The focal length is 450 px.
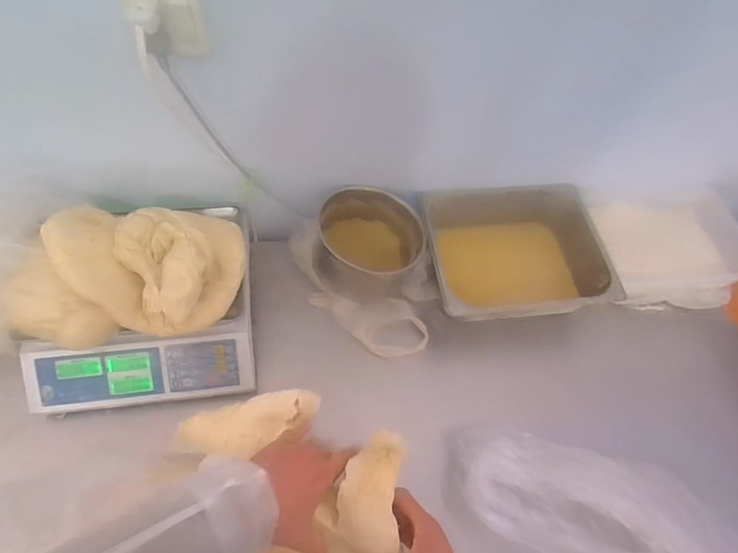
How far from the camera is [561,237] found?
89.0 centimetres

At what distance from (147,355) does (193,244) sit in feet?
0.640

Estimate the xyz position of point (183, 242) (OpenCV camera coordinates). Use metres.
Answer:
(-0.273, -0.050, 0.641)

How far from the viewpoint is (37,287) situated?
1.895ft

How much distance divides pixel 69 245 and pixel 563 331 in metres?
0.881

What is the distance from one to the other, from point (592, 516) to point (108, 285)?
78.3 cm

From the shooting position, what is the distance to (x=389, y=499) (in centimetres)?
49.2

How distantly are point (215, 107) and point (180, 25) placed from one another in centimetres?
22.9

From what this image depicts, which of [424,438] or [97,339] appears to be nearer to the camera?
[97,339]

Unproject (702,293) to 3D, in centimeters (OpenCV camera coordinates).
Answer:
(68.3, 3.4, 94.4)

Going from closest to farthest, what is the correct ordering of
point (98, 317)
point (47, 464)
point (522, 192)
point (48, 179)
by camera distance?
point (98, 317), point (47, 464), point (48, 179), point (522, 192)

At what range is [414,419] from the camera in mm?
781

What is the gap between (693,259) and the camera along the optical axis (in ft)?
3.046

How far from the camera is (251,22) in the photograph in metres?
0.711

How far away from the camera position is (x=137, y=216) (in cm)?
62.6

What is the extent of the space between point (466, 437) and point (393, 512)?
235mm

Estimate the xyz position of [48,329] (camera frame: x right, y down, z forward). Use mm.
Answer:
(-450, 75, 607)

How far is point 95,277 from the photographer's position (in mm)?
577

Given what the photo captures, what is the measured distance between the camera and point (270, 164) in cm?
82.8

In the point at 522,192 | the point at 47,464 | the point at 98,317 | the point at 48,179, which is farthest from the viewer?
the point at 522,192

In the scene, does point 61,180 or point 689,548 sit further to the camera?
point 61,180

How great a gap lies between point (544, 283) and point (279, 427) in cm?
62.5
